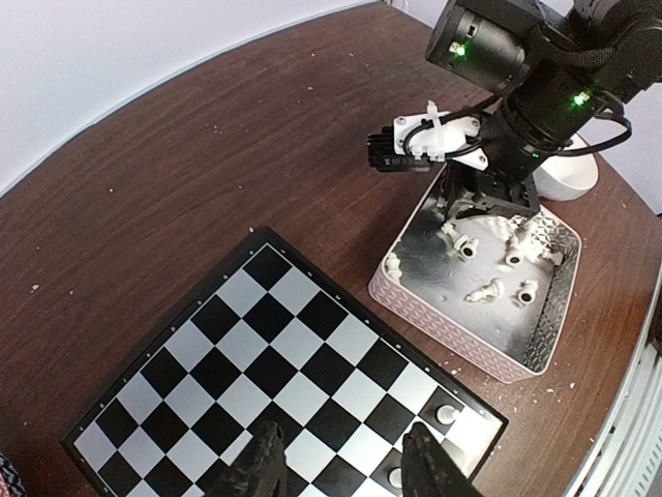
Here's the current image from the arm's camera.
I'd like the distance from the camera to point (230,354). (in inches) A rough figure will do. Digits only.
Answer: 10
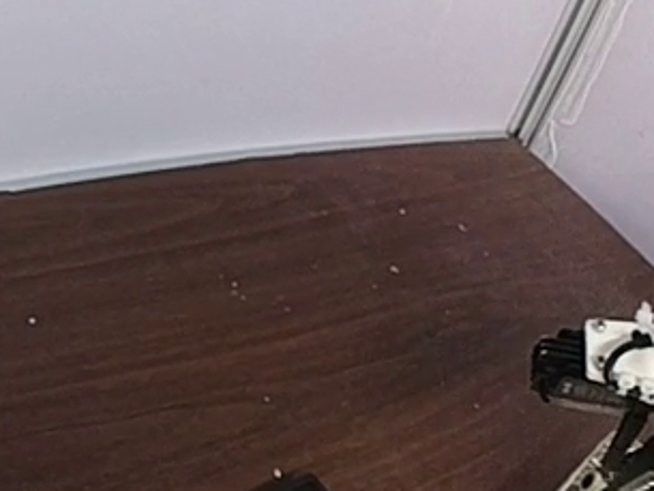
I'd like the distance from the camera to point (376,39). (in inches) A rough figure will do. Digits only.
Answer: 27
